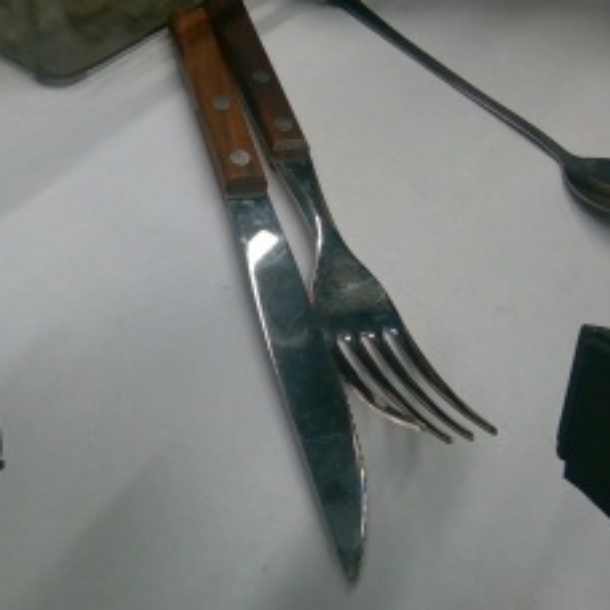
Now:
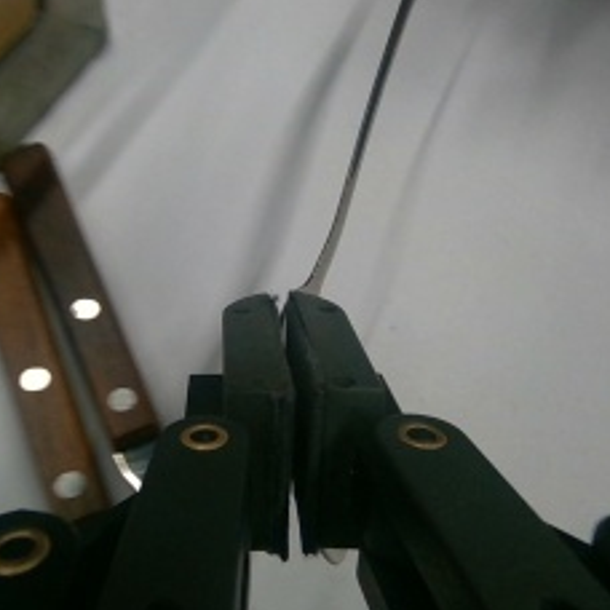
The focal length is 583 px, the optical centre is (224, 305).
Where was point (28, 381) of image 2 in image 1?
[216, 102]
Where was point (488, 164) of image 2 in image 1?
[574, 75]
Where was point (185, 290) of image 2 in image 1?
[329, 97]
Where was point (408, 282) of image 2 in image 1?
[503, 124]
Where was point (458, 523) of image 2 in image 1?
on the gripper
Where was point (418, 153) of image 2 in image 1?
[518, 60]
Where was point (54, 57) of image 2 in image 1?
out of view
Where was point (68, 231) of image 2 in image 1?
[252, 36]
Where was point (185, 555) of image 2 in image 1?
on the gripper
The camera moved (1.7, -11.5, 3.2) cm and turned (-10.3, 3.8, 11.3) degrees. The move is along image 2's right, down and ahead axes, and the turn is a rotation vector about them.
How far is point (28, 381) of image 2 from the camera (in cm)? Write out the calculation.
Match in image 1: (216, 102)
Lens distortion: small
Corrected for the turn = (216, 102) rotated by (10.3, -3.8, -11.3) degrees = (121, -16)
Parallax in y = -16 - 381 = -397 px
Pixels from centre = -16 - 305 = -321 px
Depth = (focal length * move down - pixels from centre * move ahead) / parallax = (583 * (-11.5) - (-321) * 3.2) / (-397) = (-6704.5 - (-1027.2)) / (-397) = -5677.3 / (-397) = 14.3 cm
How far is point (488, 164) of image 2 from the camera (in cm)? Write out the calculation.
Match in image 1: (574, 75)
Lens distortion: small
Corrected for the turn = (574, 75) rotated by (10.3, -3.8, -11.3) degrees = (491, -113)
Parallax in y = -113 - 164 = -277 px
Pixels from centre = -113 - 305 = -418 px
Depth = (focal length * move down - pixels from centre * move ahead) / parallax = (583 * (-11.5) - (-418) * 3.2) / (-277) = (-6704.5 - (-1337.6)) / (-277) = -5366.9 / (-277) = 19.4 cm
